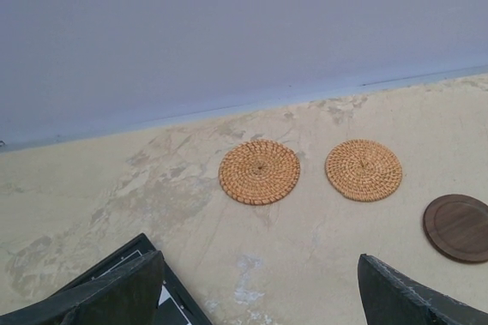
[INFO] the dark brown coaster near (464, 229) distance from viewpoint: 38.1cm
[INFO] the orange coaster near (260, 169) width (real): 10.7cm
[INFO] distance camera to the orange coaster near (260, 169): 44.4cm
